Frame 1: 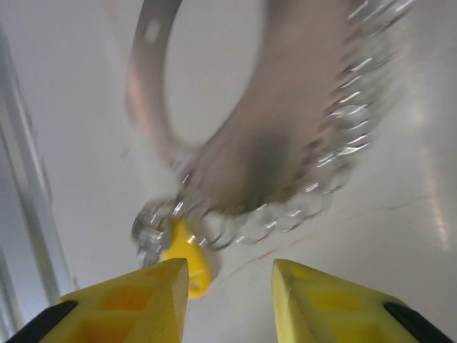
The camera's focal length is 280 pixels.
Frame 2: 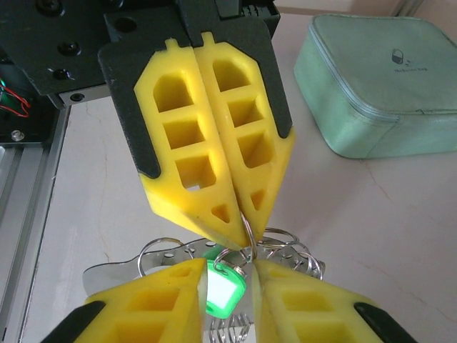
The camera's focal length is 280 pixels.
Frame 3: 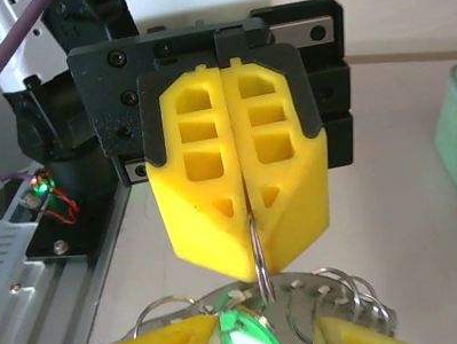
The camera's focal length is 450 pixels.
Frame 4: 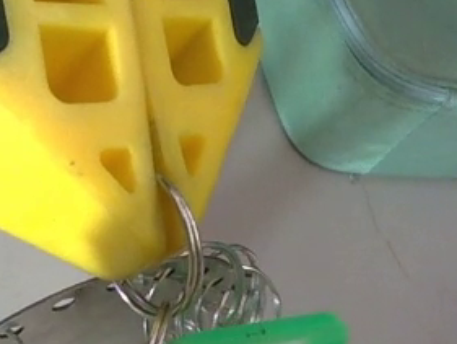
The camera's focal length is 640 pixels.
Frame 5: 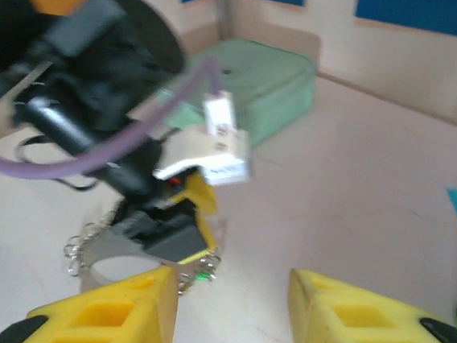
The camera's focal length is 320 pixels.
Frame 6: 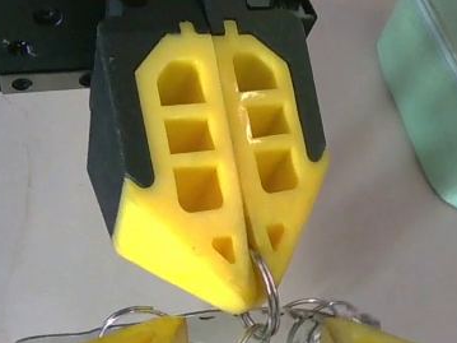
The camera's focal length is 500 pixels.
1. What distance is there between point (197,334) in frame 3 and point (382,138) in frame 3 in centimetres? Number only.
50.0
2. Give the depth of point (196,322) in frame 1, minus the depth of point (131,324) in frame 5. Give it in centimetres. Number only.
10.6
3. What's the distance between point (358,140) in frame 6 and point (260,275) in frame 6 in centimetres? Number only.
33.0
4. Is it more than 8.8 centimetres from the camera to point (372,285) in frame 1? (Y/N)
Y
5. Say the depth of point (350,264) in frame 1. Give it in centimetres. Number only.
15.7
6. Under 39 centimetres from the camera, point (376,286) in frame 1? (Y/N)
Y
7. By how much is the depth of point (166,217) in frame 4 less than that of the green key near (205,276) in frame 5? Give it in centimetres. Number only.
28.1
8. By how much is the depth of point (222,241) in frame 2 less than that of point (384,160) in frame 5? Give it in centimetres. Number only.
40.1
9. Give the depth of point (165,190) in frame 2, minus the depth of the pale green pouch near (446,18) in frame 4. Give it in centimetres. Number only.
-32.6
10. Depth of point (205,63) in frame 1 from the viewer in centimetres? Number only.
15.4
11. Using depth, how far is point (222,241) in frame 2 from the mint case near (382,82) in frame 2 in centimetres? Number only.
37.8
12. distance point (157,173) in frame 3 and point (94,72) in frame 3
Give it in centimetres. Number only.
5.9
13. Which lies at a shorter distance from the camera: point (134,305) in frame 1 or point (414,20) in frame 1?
point (134,305) in frame 1
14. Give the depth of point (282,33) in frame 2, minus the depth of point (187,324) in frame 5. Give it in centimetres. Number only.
23.5
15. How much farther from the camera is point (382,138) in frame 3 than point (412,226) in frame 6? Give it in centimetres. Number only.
16.2
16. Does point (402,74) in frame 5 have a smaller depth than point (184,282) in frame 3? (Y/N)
N
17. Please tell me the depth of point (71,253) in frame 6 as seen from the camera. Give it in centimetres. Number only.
32.3
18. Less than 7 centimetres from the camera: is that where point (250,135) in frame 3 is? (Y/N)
N
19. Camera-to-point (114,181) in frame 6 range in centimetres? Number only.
11.4
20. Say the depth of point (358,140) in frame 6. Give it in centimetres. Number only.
42.0
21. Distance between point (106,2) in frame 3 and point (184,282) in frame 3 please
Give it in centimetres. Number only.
24.3
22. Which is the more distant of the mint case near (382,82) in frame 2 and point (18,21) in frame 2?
mint case near (382,82) in frame 2
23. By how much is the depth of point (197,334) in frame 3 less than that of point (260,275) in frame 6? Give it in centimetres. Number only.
2.9
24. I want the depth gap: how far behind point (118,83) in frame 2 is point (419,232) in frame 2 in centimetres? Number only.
27.6
